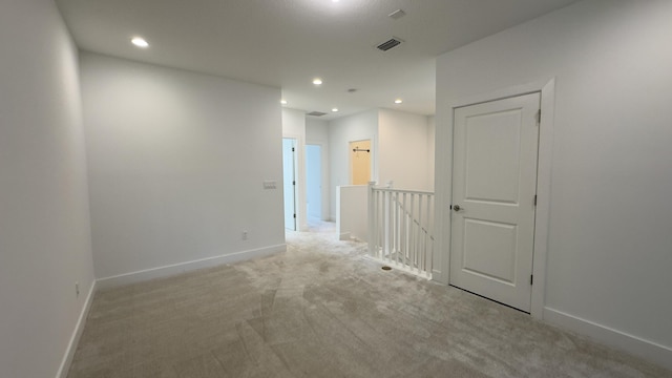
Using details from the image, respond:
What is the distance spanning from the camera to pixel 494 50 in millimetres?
2701

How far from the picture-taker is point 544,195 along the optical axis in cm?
242

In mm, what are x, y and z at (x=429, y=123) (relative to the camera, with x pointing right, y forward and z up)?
(2286, 6738, 1597)

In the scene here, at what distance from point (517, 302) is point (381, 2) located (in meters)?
2.91

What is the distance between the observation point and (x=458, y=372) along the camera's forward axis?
181cm

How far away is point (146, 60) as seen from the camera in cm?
323

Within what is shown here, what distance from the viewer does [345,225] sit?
18.1ft

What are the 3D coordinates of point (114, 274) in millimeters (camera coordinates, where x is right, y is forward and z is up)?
(-2545, 3189, -985)

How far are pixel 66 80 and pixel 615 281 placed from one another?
15.4 feet

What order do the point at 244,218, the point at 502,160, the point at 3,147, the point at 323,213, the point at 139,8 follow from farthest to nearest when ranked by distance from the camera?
1. the point at 323,213
2. the point at 244,218
3. the point at 502,160
4. the point at 139,8
5. the point at 3,147

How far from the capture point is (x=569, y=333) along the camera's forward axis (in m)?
2.25

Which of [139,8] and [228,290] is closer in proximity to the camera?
[139,8]

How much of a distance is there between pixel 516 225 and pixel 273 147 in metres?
3.37

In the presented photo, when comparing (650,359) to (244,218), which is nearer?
(650,359)

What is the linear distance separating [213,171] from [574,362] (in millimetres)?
4127

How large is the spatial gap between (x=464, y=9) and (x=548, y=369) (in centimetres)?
272

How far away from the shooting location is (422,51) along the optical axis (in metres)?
3.07

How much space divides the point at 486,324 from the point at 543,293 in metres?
0.60

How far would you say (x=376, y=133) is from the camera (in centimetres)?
596

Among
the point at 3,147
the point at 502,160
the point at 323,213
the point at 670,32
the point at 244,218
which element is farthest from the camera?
the point at 323,213

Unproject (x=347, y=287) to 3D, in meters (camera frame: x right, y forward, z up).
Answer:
(0.12, 3.12, -1.11)

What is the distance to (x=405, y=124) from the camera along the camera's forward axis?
20.9 feet
